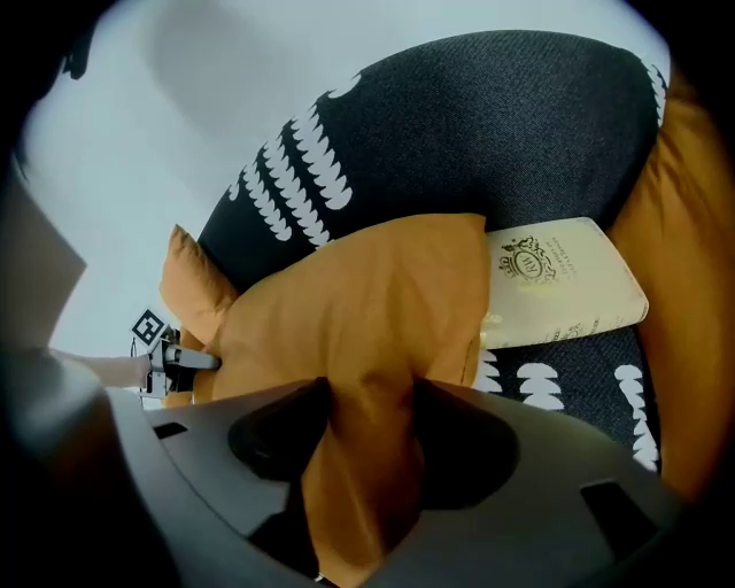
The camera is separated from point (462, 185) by 172 millimeters.
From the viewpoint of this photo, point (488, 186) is 164 millimeters away.
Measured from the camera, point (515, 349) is 155 millimeters away.
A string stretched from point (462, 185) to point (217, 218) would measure 494 millimeters.
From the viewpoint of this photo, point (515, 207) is 171 millimeters away.
